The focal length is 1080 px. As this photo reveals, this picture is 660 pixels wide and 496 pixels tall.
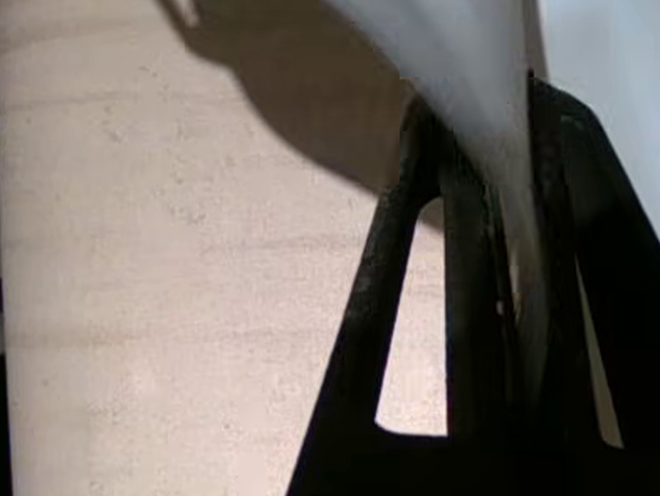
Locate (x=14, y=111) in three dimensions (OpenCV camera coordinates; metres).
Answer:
(-0.072, -0.032, 0.251)

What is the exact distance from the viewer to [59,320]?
235mm

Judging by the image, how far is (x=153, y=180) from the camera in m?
0.234

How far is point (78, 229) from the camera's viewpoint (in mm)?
237

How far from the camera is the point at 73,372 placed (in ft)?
0.758

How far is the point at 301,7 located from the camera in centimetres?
23.2

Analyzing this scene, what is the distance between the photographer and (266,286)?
0.731ft

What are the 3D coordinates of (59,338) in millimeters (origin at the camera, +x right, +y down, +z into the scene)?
(-56, 19, 234)

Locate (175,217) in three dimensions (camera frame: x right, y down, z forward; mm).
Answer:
(-32, -7, 231)

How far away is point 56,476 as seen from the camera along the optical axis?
229 mm

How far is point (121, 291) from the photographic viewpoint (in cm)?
23.1

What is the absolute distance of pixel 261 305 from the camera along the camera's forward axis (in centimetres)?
22.2
